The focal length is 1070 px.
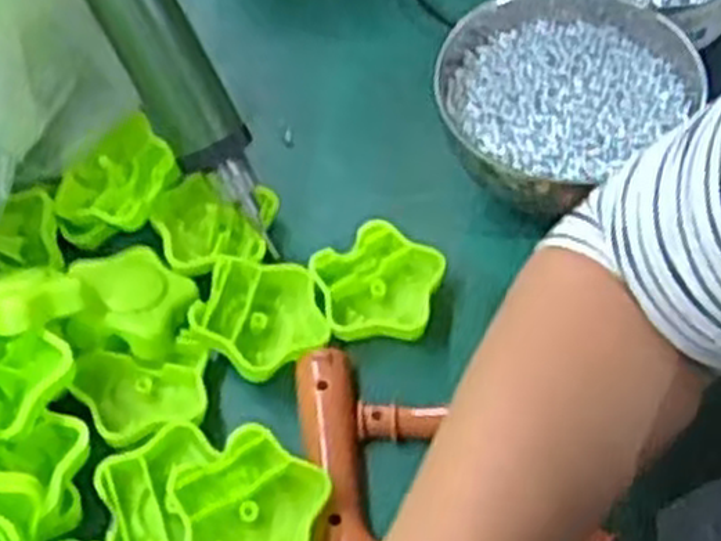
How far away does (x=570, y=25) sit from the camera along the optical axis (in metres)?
0.611

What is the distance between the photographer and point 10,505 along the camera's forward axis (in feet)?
1.554

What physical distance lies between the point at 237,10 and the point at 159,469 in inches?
12.21

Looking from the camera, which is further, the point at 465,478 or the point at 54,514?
the point at 54,514

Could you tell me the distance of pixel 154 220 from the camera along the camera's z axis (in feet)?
1.939

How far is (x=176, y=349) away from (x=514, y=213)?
0.193 m

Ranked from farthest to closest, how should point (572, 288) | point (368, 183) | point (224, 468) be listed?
1. point (368, 183)
2. point (224, 468)
3. point (572, 288)

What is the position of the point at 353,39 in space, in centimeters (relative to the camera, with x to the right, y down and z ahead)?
(-0.4, -14.7, 68.1)

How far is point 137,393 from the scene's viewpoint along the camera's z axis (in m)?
0.553

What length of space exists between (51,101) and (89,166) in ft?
0.179

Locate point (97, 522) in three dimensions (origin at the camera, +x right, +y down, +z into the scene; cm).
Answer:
(-12.1, 11.6, 51.6)

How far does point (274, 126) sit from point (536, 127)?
15.8 centimetres

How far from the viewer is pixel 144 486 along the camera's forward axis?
1.717 feet

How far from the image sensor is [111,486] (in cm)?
51.0

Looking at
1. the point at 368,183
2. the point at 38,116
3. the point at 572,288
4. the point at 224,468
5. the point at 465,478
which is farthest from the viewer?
the point at 368,183

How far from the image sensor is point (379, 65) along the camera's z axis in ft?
2.185

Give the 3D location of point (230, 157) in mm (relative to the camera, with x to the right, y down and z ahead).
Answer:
(-69, -60, 575)

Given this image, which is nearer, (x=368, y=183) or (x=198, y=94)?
(x=198, y=94)

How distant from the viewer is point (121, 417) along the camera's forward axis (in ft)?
1.804

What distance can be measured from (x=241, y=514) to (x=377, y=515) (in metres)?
0.067

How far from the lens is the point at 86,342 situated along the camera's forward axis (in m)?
0.553

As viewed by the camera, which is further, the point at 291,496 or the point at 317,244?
the point at 317,244
